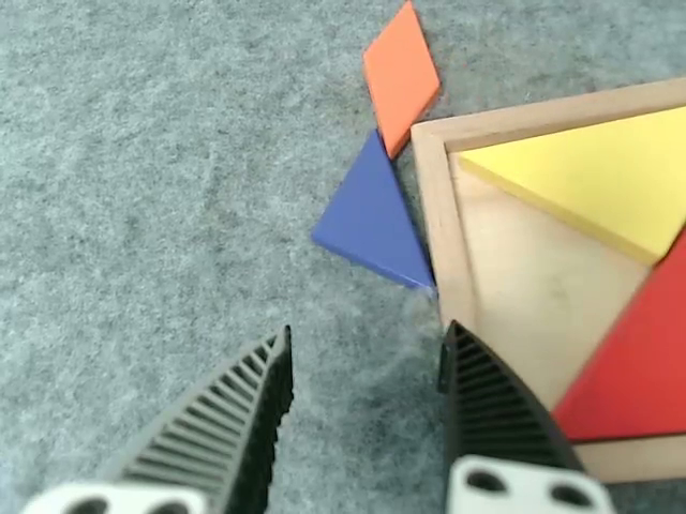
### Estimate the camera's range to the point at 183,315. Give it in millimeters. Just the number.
176

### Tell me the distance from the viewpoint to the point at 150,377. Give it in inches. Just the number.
6.7

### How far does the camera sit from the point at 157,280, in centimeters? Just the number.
18.2

